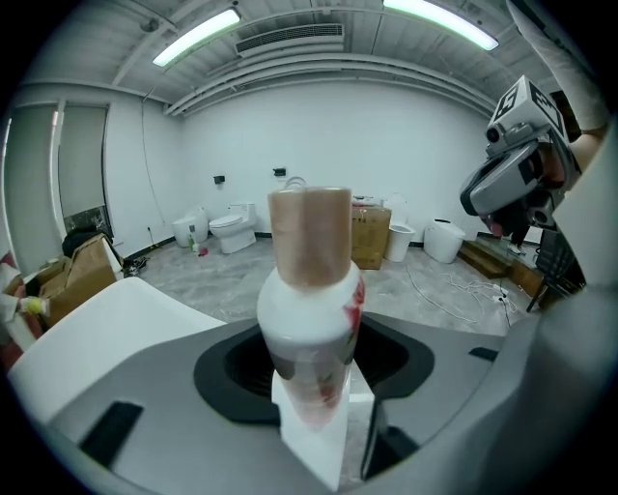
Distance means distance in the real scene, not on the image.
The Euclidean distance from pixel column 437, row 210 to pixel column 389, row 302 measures 1.89 m.
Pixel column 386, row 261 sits 1.69 m from the camera.
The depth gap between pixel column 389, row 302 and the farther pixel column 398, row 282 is 0.22 m.
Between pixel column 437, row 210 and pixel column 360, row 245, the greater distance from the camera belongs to pixel column 437, row 210.
